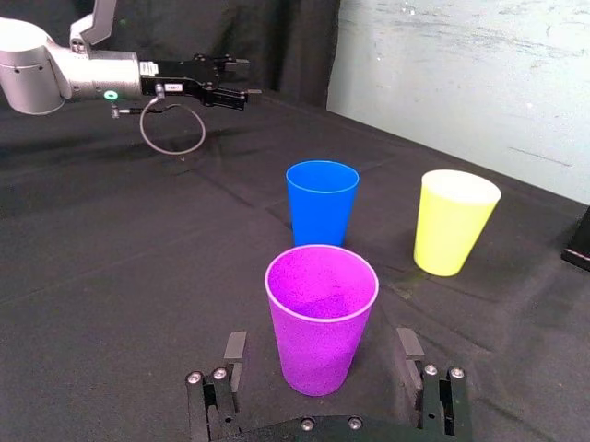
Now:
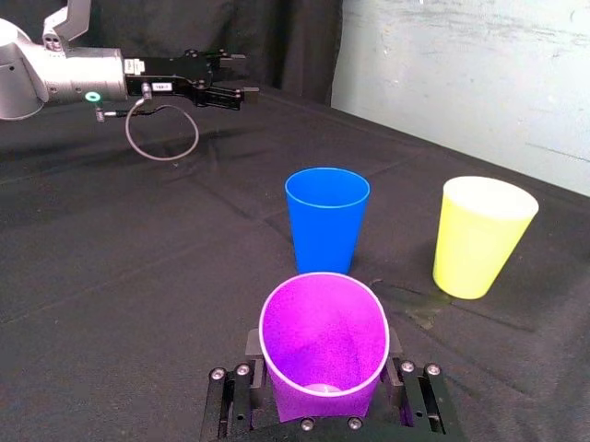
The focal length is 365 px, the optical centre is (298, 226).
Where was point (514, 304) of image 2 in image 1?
[483, 280]
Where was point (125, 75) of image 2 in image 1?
[141, 76]
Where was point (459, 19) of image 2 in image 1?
[447, 30]
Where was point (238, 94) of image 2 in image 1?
[242, 95]
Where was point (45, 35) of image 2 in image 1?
[72, 39]
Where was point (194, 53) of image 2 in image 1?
[203, 57]
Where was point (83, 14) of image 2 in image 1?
[107, 20]
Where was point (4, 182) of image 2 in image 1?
[24, 172]
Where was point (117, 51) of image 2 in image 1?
[134, 54]
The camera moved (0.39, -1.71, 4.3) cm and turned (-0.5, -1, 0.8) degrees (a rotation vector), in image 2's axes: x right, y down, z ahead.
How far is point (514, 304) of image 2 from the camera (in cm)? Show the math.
Same point in image 1: (483, 280)
Lens distortion: small
Corrected for the turn = (483, 280) rotated by (0.5, 1, -0.8) degrees = (492, 275)
Disparity in y = 275 - 304 = -29 px
Pixels from centre = 275 - 226 = 49 px
Depth = (focal length × move down - pixels from centre × move ahead) / disparity = (365 × (-1.71) - 49 × 4.3) / (-29) = (-624.15 - 210.7) / (-29) = -834.85 / (-29) = 28.8 cm
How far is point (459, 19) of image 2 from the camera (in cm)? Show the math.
Same point in image 1: (447, 30)
Lens distortion: small
Corrected for the turn = (447, 30) rotated by (0.5, 1, -0.8) degrees = (452, 22)
Disparity in x = 452 - 459 = -7 px, too small to triangulate
Depth by eye ≈ 72.5 cm
